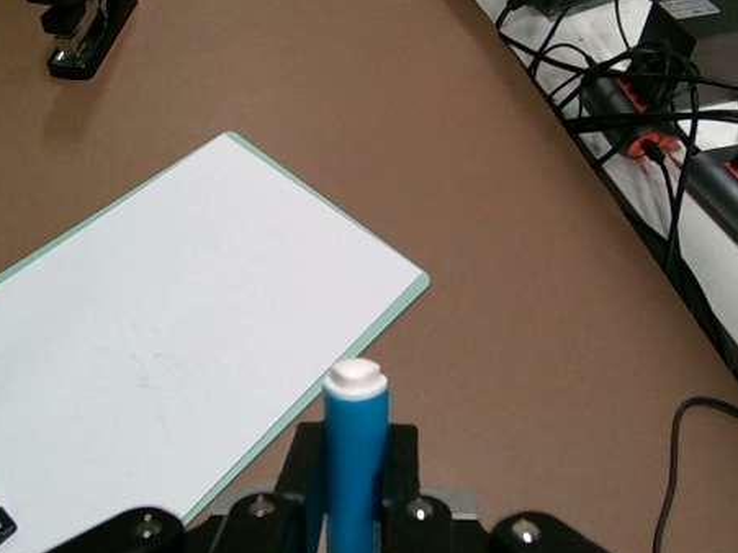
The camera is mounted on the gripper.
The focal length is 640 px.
camera depth of pixel (298, 552) (m): 0.13
depth offset the blue marker at pixel (357, 493) relative to pixel (125, 537) (m): 0.04
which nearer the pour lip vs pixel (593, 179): No pour lip in view
